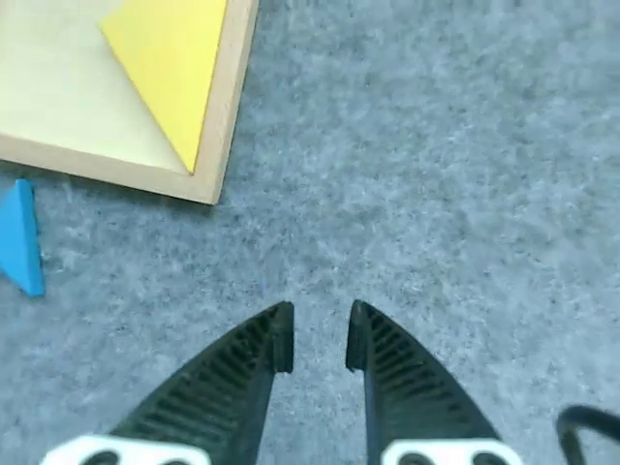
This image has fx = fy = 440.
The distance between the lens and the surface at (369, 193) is 172 mm.
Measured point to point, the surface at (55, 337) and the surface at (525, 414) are 194 mm apart.
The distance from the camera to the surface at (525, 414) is 168 mm.
